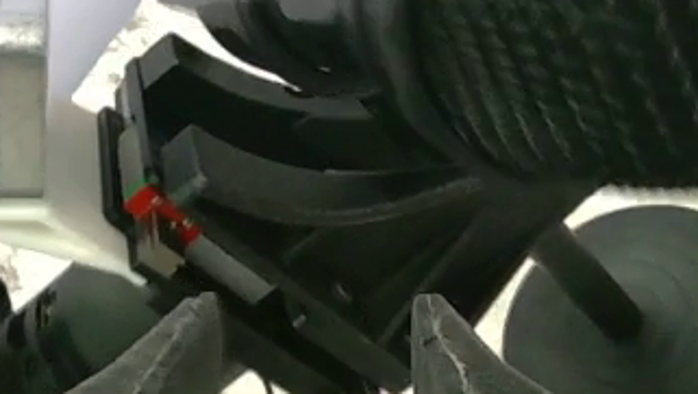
Robot, how far are your fingertips from the black round-based mic holder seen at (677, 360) (centimeters)? Answer: Approximately 21.4cm.
